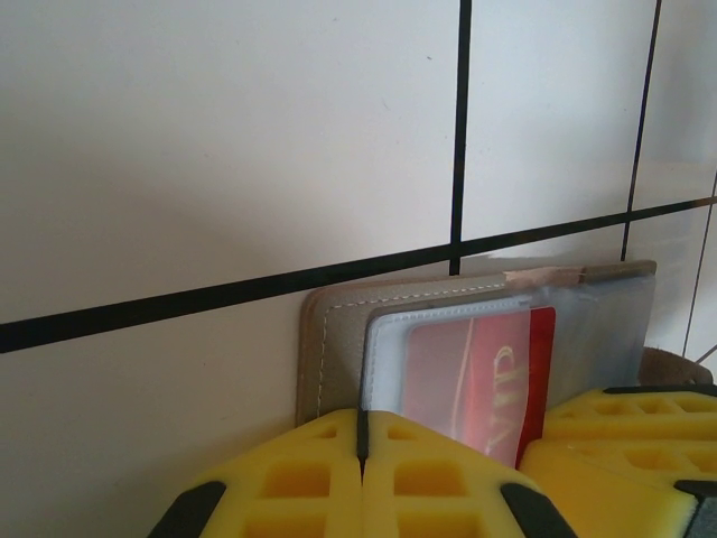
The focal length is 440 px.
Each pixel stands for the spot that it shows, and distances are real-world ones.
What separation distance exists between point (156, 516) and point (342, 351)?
0.140 ft

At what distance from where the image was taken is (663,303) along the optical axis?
0.688ft

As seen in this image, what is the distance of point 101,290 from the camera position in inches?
2.49

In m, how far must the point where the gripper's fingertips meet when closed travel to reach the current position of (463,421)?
0.029

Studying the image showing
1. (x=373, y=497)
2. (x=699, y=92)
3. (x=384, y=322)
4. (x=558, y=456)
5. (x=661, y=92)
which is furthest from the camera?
(x=699, y=92)

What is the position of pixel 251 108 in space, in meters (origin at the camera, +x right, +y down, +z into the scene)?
(-0.017, -0.026, 0.071)

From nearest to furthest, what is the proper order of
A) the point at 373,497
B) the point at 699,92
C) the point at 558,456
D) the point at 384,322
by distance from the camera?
1. the point at 373,497
2. the point at 384,322
3. the point at 558,456
4. the point at 699,92

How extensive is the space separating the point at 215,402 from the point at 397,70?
72 mm

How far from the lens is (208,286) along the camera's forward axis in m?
0.073

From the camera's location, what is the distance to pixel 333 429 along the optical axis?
82 millimetres

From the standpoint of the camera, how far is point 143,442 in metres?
0.071

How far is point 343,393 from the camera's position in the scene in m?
0.089

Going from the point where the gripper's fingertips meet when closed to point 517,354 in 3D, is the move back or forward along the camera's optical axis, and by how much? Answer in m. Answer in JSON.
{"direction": "forward", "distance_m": 0.023}

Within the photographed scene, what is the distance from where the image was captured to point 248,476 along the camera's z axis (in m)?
0.065

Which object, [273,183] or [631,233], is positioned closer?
[273,183]

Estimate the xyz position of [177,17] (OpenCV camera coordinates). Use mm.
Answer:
(-25, -36, 62)

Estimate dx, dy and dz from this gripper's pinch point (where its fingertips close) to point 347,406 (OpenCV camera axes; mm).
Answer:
(-3, -7, -3)

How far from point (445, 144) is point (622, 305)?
10.3 cm

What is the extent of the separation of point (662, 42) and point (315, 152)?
0.497 ft

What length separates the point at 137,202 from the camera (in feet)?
0.209

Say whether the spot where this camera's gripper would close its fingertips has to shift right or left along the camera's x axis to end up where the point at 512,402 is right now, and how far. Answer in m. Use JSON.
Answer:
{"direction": "right", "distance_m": 0.041}

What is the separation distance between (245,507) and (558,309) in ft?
0.341

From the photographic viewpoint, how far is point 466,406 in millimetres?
108

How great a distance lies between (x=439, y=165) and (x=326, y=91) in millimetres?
33

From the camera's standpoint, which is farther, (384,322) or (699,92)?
(699,92)

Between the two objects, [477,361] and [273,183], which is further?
[477,361]

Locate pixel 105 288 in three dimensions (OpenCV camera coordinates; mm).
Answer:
(-36, 2, 63)
